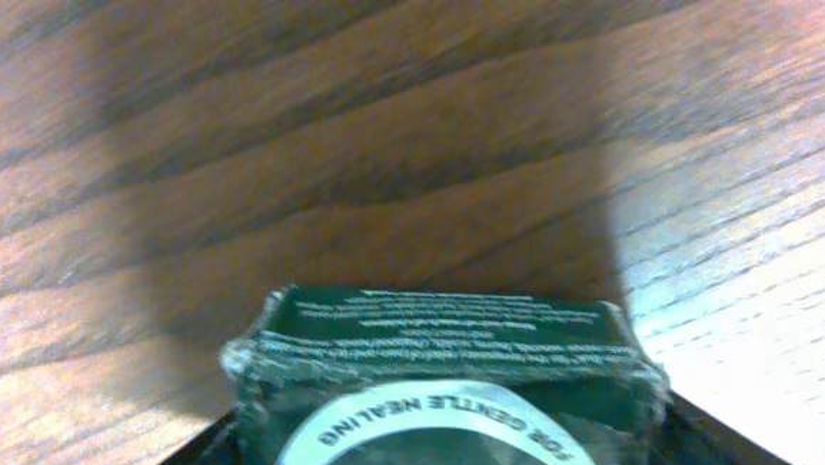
**Question:** Measure how far the green packet seen at (433,402) is from the gripper's fingertips. Say it as you would aloud.
**Answer:** three centimetres

